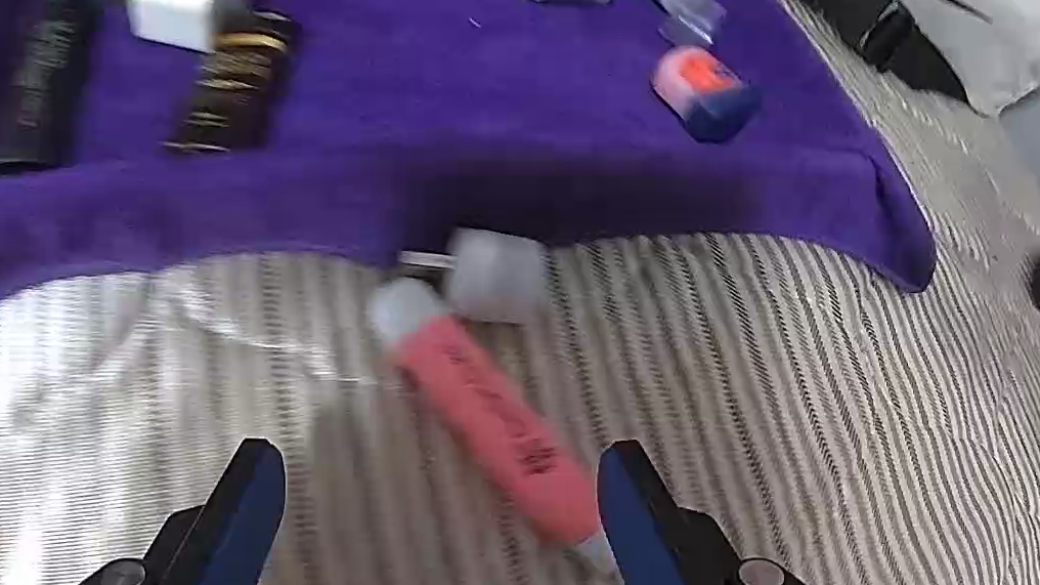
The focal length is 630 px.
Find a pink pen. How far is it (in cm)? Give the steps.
Pixel: (511, 441)
Opposite edges: (470, 452), (525, 405)
Size in pixels = sqrt((525 - 470)^2 + (452 - 405)^2) = 72 px
Real size ≈ 1.7 cm
Depth = focal length * real size / size in pixels = 630 * 1.7 / 72 = 14.9 cm
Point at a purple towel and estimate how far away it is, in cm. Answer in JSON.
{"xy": [442, 98], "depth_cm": 19.5}
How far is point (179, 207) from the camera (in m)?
0.132
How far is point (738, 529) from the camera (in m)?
0.151
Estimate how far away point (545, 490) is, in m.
0.136
